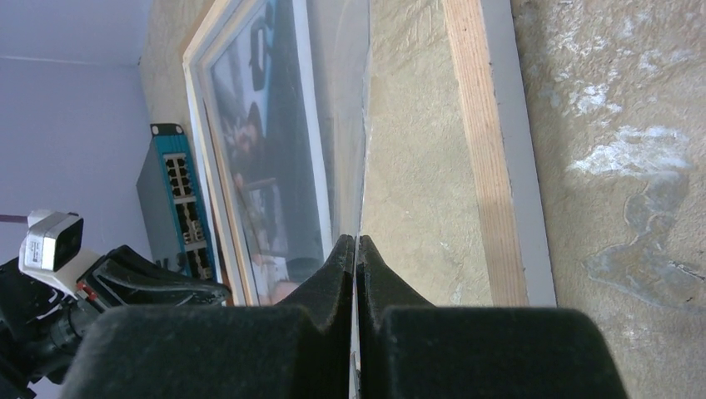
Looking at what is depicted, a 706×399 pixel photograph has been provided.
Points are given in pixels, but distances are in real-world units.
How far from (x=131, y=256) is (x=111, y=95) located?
1.773ft

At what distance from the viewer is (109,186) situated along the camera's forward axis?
712 mm

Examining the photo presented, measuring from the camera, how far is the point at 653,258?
4.47 inches

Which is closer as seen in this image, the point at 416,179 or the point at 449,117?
the point at 449,117

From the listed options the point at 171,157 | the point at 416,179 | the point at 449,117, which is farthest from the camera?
the point at 171,157

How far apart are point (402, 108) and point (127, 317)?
0.171 m

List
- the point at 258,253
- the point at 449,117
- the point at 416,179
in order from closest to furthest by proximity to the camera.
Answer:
the point at 449,117 → the point at 416,179 → the point at 258,253

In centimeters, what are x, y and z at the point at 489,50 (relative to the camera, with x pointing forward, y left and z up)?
(12.5, -4.5, 5.4)

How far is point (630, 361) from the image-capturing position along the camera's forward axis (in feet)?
0.405

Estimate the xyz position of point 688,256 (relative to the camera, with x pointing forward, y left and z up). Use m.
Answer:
(0.107, -0.098, -0.015)

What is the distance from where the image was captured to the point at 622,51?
11.1 centimetres

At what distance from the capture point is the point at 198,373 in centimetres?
3.1

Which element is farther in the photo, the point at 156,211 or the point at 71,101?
the point at 71,101

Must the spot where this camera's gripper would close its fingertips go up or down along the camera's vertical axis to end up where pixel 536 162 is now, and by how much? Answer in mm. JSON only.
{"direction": "up", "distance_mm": 32}

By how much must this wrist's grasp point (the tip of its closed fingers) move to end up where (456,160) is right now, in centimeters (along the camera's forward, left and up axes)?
(1.6, -4.6, 3.6)

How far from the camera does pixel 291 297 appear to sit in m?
0.084

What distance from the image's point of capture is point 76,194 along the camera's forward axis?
678 mm

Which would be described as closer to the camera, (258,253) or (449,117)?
(449,117)

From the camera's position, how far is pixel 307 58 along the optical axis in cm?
24.0

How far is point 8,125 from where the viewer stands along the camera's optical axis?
2.100 feet

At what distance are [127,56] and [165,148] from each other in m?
0.377

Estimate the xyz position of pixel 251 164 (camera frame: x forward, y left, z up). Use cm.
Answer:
(34.2, 10.2, 3.9)

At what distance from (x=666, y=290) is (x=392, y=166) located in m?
0.127

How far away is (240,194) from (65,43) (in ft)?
1.869

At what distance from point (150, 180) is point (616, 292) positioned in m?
0.625

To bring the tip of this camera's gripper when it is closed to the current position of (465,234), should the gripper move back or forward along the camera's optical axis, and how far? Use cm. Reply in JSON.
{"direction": "forward", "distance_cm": 1.9}

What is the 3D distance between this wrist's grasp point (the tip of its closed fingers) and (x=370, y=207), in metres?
0.073
